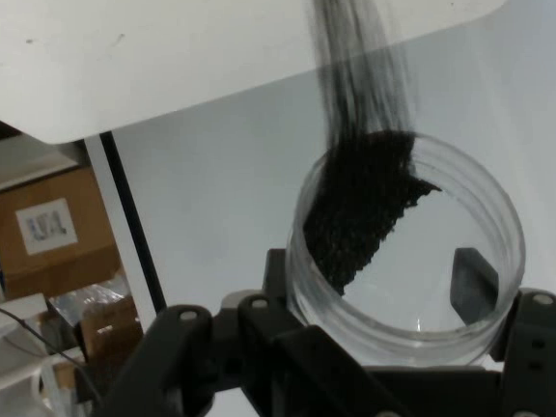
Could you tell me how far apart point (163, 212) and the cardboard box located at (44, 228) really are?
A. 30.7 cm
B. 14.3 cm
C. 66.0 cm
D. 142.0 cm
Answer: A
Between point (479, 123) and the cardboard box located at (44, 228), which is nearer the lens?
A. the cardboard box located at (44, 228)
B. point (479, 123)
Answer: B
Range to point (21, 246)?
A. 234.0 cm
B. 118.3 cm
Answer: B
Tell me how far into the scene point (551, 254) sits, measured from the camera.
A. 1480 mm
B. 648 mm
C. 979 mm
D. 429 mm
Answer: C
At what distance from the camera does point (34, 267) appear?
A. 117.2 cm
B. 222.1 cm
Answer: A
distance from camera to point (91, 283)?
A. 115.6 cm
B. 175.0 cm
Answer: A
